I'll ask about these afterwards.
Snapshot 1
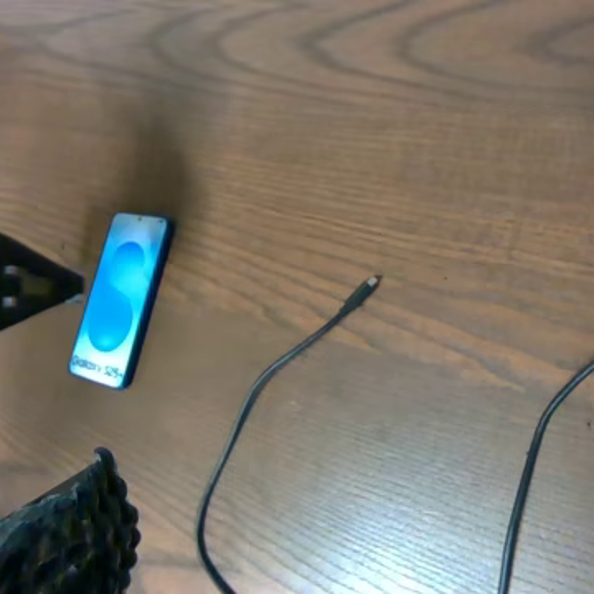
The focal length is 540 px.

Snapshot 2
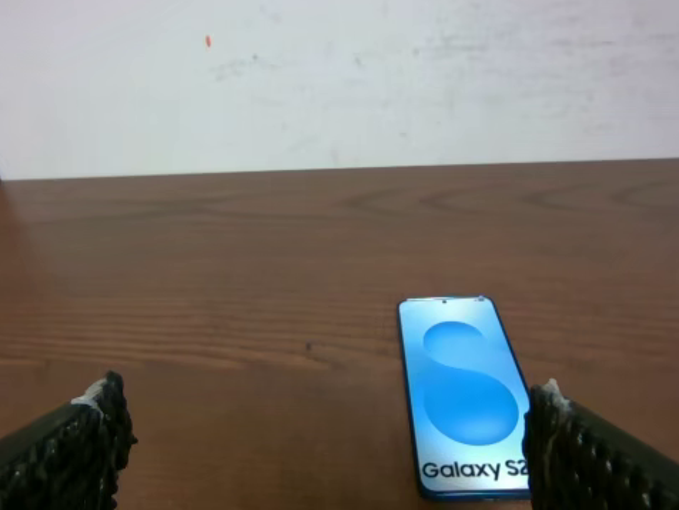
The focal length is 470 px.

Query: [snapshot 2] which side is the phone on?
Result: right
